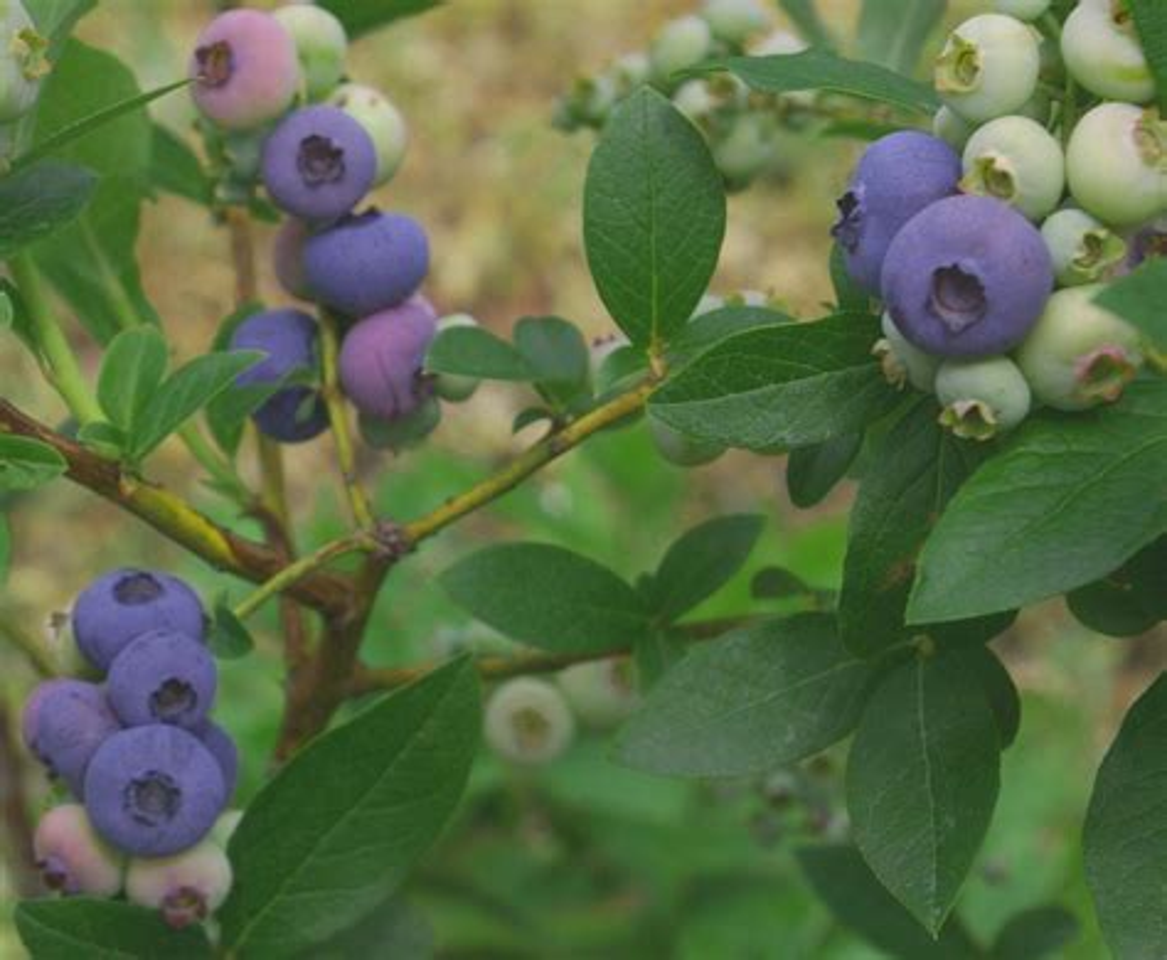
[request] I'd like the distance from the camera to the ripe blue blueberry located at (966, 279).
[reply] approx. 10.6 inches
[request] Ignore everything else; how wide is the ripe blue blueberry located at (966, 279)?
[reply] approx. 0.6 inches
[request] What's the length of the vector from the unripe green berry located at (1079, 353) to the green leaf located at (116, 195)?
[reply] approx. 5.9 inches
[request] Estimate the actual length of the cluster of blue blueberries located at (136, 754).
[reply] approx. 1.4 inches
